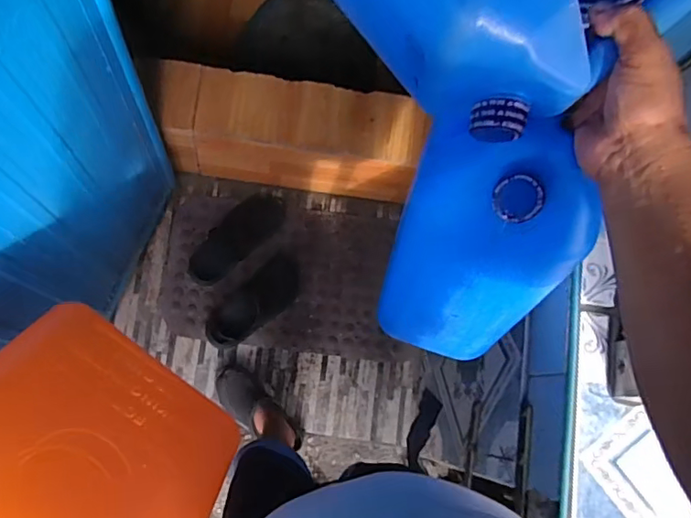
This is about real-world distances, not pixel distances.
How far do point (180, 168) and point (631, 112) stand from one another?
43.94 inches

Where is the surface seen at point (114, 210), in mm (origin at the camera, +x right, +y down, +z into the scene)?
(-465, -96, 1032)

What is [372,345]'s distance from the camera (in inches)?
54.91

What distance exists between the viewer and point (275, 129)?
1.206m

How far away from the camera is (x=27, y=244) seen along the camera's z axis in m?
0.731

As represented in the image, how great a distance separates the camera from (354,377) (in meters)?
1.348

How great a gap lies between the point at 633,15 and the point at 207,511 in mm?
621

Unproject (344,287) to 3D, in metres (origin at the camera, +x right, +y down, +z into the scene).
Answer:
(-0.011, 0.084, 1.449)

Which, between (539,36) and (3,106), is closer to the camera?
(539,36)

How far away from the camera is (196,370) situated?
1278mm

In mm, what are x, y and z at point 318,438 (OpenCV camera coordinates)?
(-73, 454, 1299)

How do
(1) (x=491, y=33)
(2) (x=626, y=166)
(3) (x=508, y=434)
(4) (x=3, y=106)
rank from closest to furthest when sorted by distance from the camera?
(1) (x=491, y=33)
(2) (x=626, y=166)
(4) (x=3, y=106)
(3) (x=508, y=434)

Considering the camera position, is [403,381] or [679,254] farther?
[403,381]

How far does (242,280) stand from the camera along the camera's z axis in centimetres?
135.3

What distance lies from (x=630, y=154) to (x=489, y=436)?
66.5 centimetres

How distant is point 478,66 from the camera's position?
1.296ft

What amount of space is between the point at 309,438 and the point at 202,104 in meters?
0.825

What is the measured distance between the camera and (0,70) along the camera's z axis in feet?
1.858

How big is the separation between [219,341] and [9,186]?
27.41 inches

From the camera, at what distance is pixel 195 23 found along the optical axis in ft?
5.251

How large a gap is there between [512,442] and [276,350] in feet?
2.065

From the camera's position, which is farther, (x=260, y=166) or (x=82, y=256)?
(x=260, y=166)

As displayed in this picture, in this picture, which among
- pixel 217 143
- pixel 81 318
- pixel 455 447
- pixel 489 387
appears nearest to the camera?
pixel 81 318
